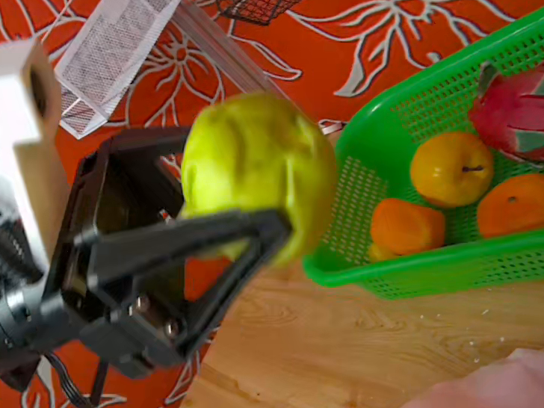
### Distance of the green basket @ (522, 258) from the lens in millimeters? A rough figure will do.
456

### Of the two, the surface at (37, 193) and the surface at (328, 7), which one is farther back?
surface at (328, 7)

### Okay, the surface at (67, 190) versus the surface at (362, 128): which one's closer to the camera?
surface at (67, 190)

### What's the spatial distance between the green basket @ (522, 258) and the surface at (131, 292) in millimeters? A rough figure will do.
364

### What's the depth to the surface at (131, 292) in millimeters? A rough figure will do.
197

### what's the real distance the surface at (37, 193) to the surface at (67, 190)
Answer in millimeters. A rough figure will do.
27

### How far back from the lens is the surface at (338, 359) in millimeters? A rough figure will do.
607

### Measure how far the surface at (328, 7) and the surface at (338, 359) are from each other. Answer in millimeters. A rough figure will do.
462

